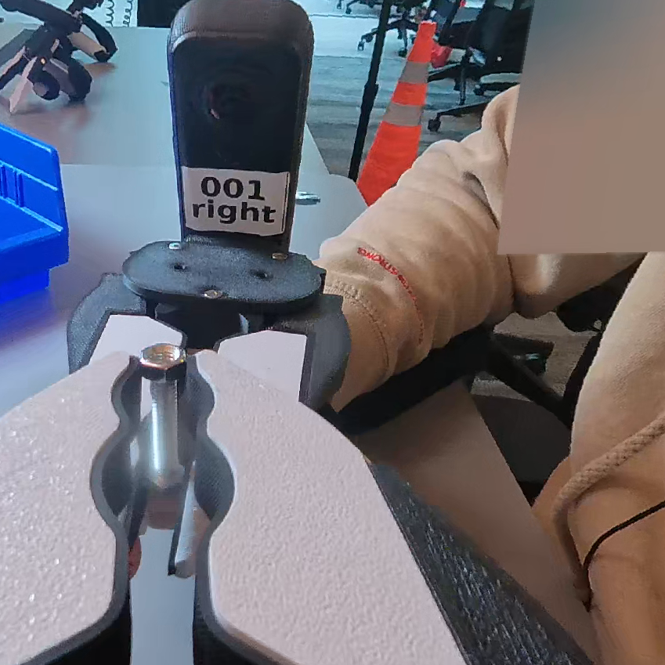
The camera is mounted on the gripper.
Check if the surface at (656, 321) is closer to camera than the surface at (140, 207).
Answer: Yes.
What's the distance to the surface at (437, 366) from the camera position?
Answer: Somewhere near 16.6 in.
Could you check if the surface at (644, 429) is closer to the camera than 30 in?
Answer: Yes.
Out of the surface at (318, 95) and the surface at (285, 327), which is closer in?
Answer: The surface at (285, 327) is in front.
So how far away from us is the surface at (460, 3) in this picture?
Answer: I'd say 159.4 in.
